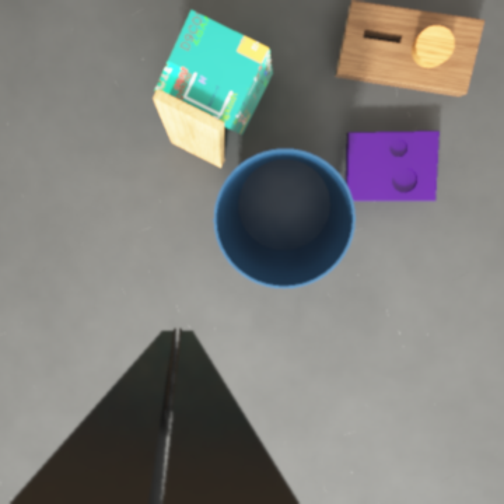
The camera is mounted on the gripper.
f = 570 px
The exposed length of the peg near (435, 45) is 15 mm.
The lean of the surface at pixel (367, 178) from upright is 90°.
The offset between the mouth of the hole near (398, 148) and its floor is 4 mm.
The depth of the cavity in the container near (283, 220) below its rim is 108 mm.
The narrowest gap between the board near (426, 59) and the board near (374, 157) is 28 mm.
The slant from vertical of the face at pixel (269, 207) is 90°.
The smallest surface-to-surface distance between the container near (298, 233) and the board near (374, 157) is 10 mm.
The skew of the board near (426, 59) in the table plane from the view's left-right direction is 11°.
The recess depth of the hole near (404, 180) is 4 mm.
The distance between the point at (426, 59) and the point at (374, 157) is 76 mm.
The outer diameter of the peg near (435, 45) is 26 mm.
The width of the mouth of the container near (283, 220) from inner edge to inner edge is 83 mm.
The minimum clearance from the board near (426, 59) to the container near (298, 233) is 67 mm.
